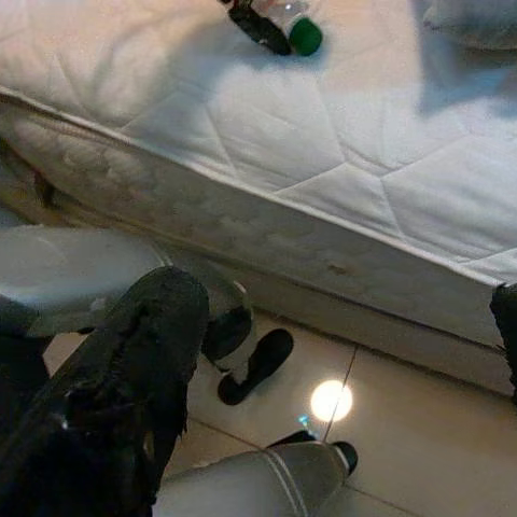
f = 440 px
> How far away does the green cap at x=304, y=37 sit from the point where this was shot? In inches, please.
15.1 inches
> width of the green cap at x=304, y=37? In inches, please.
1.1 inches
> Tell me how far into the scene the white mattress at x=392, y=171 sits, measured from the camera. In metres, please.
0.382 metres
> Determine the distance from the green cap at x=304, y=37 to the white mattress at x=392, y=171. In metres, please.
0.143 metres
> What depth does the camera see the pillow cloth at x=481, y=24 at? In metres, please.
0.332 metres
